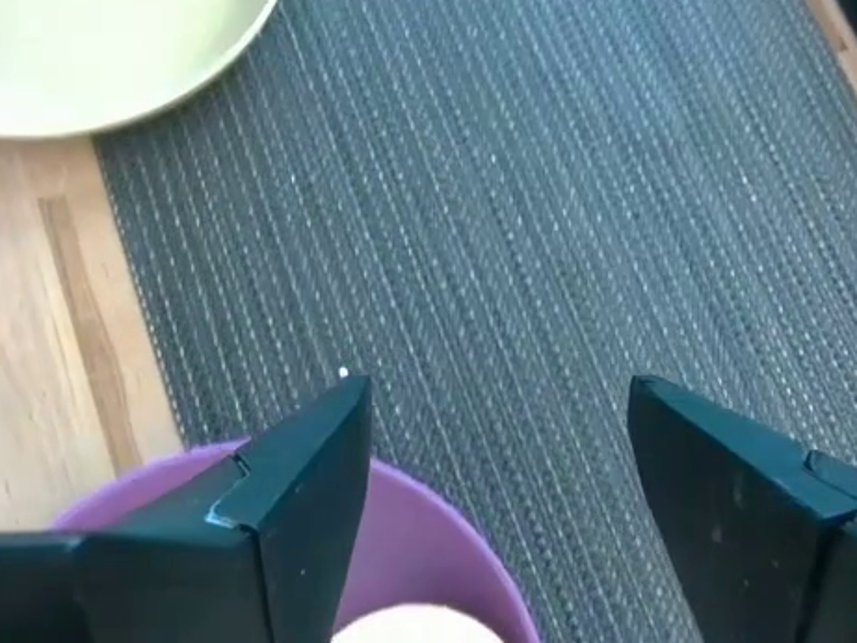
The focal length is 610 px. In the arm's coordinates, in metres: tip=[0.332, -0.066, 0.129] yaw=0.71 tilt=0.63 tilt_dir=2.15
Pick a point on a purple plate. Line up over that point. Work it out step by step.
Purple plate: pixel (422, 513)
Going straight down, the gripper lands at: (450, 445)
Offset right in the picture ≈ -0.012 m
Offset up in the picture ≈ -0.024 m
Picture right, in the arm's axes = (cos(yaw), sin(yaw)) = (cos(0.71), sin(0.71)) = (0.758, 0.652)
Picture up, in the arm's axes = (-sin(yaw), cos(yaw)) = (-0.652, 0.758)
Move = offset right · picture right + offset up · picture up = -0.012 · (0.758, 0.652) + (-0.024) · (-0.652, 0.758) = (0.007, -0.026) m
Goal = tip + move = (0.332, -0.066) + (0.007, -0.026) = (0.339, -0.092) m
Distance to move = √(0.007² + (-0.026)²) = 0.027 m
Lined up to begin with (within 0.02 m)? 0.027 ≥ 0.02, so no
